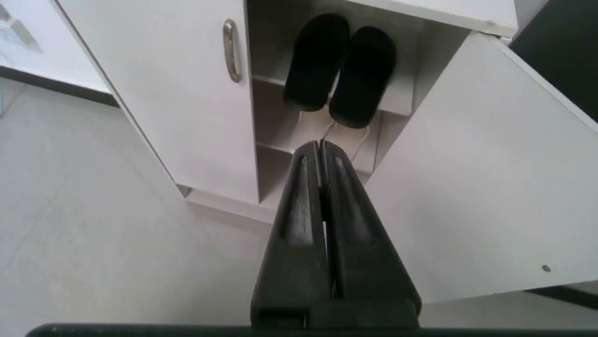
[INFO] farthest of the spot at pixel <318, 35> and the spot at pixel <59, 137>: spot at pixel <59, 137>
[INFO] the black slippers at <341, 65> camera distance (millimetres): 528
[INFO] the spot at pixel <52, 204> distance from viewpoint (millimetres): 965
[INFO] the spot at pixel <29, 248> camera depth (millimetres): 893
